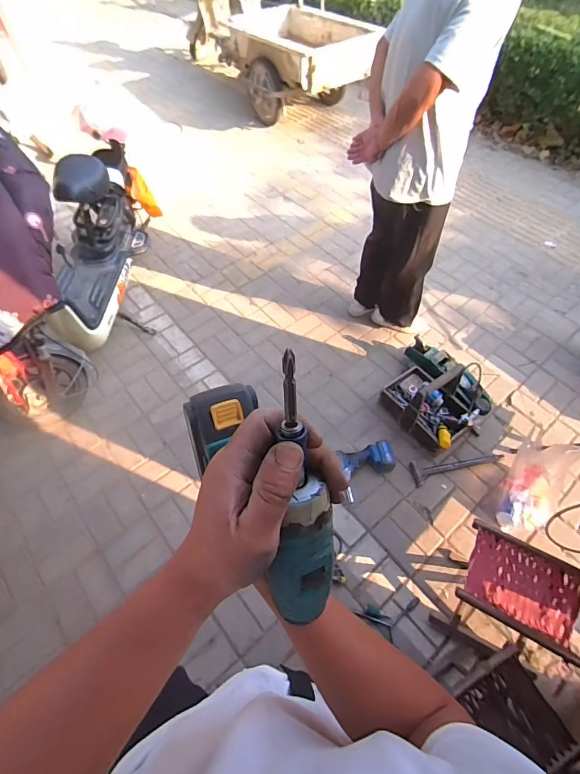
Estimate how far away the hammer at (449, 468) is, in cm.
159.4
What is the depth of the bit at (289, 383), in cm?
21.7
